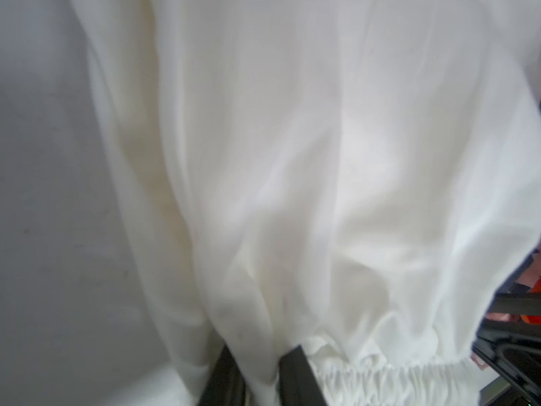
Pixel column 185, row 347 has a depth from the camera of 8.3 cm.
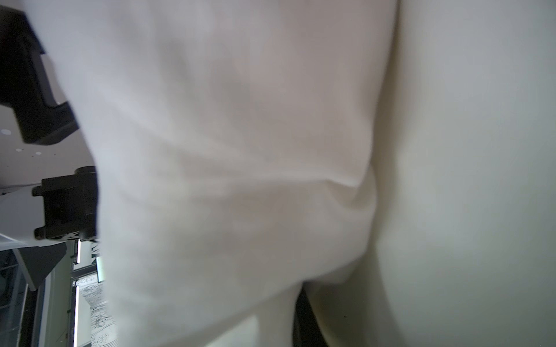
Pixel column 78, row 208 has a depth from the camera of 22.7 cm.
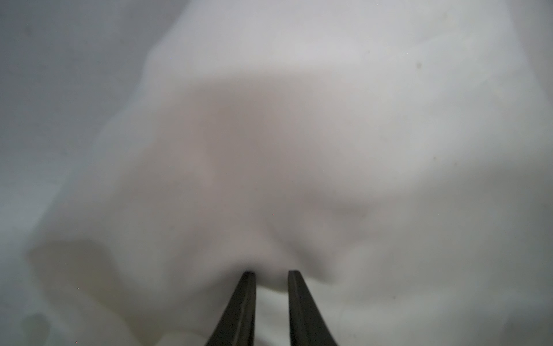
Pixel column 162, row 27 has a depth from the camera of 6.8 cm.
